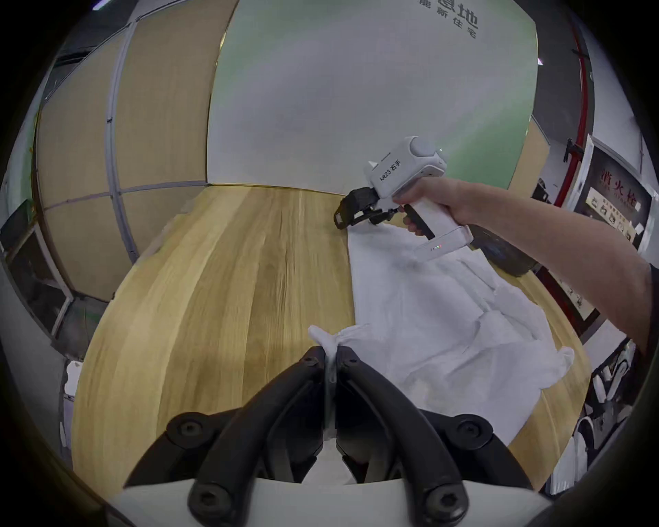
Can you tell how far the spot at (395, 241) is from the camera? Tell me briefly.
Around 38.8 centimeters.

The spot at (196, 174) is less than 30 centimeters from camera, true? (Y/N)
N

Along the camera's depth axis, how much farther is the spot at (336, 150) than the spot at (369, 242)? Answer in a sentence.
The spot at (336, 150) is 8.8 centimeters farther back.

